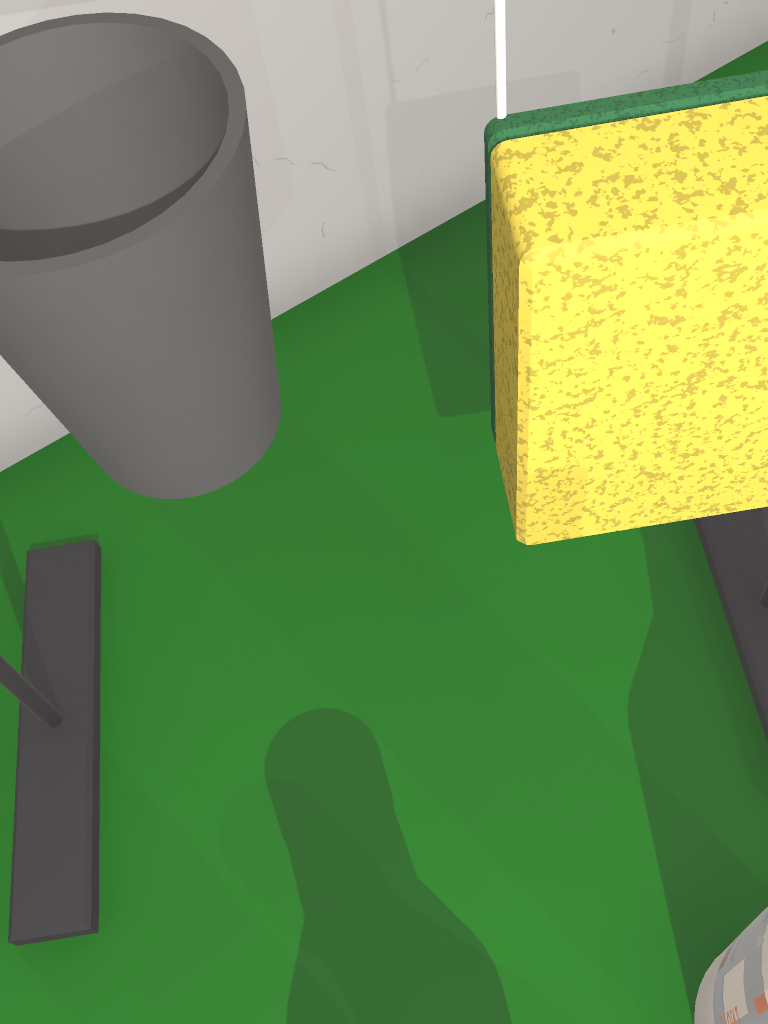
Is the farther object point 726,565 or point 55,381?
point 726,565

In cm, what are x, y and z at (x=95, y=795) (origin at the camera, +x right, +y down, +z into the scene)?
(-10.9, 10.7, 40.8)

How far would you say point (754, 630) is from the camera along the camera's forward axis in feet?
1.339

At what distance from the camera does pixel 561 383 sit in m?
0.217

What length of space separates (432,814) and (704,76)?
42.5 cm

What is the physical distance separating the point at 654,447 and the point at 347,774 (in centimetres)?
21.6

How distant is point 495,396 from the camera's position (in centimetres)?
26.7

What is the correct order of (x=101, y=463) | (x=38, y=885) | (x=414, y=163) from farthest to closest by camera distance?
(x=414, y=163) > (x=38, y=885) > (x=101, y=463)

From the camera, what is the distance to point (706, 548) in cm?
43.4

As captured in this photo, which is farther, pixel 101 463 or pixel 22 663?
pixel 22 663

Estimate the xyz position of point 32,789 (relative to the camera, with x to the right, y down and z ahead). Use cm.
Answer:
(-13.3, 10.5, 40.7)

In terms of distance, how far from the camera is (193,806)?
40.9 cm

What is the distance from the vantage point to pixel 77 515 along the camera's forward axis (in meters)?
0.483

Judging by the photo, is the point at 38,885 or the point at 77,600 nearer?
the point at 38,885

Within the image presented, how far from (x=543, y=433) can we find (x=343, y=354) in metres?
0.293

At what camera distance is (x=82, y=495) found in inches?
19.21

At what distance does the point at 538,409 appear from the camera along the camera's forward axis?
0.733ft

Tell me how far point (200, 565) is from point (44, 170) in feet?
0.855

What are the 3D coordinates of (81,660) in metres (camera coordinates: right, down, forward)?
(-0.121, 0.060, 0.432)

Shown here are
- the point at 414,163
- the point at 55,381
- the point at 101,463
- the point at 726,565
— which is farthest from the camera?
the point at 414,163

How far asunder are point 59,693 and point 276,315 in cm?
21.2

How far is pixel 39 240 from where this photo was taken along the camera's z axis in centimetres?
22.7

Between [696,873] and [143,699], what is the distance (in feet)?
0.721
